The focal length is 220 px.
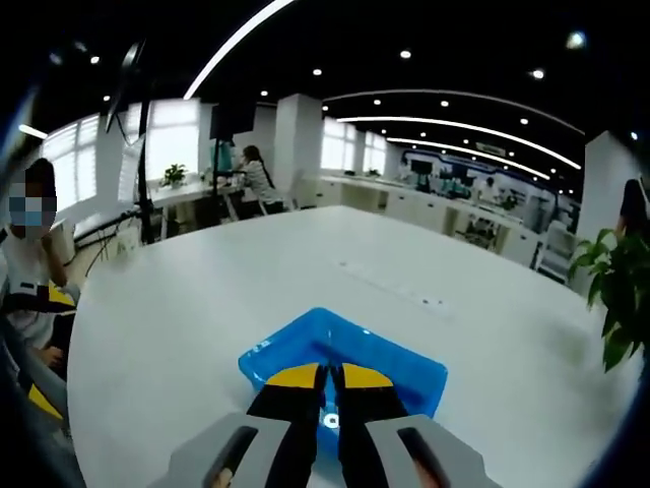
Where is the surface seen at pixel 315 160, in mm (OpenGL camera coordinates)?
(-254, 2162, -4257)

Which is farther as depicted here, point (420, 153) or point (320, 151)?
point (420, 153)

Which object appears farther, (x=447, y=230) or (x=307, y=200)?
(x=307, y=200)

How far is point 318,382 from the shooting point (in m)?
0.08

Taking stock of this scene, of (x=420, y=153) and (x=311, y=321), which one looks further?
(x=420, y=153)

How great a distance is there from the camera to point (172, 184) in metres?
2.33

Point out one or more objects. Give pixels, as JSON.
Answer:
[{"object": "seated person", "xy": [33, 262]}, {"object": "potted plant", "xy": [614, 295]}]

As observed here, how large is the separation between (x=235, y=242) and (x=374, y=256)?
1.235 feet

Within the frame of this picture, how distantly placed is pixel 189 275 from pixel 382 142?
6357mm

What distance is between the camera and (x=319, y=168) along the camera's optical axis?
14.550 feet

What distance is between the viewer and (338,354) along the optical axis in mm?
240

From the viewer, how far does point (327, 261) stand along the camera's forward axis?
0.49 meters

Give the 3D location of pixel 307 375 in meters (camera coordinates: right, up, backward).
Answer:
(-0.009, -0.051, -0.086)

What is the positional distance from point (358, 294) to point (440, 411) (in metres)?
0.24

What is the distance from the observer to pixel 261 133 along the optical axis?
4147mm

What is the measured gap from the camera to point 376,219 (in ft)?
3.04

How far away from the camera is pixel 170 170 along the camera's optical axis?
7.432 feet

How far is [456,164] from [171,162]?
6.43 metres
